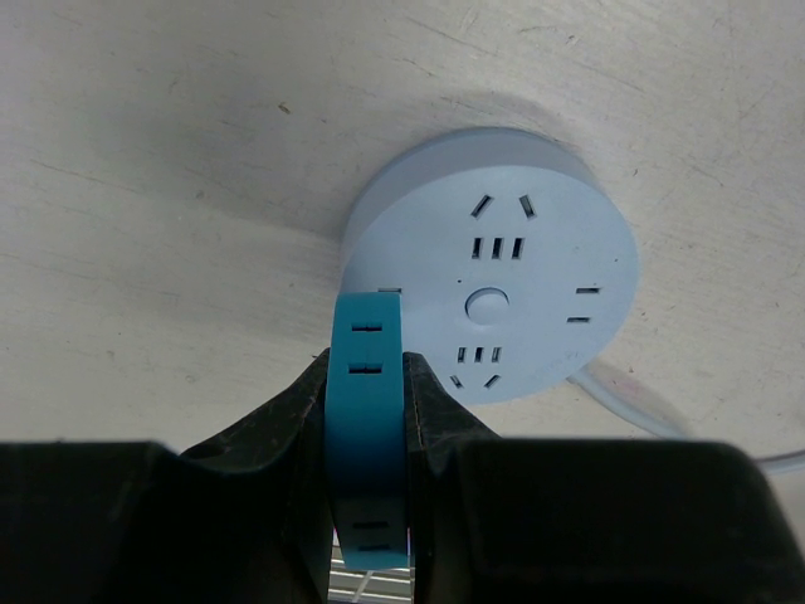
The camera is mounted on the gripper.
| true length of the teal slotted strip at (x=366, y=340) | 66 millimetres. |
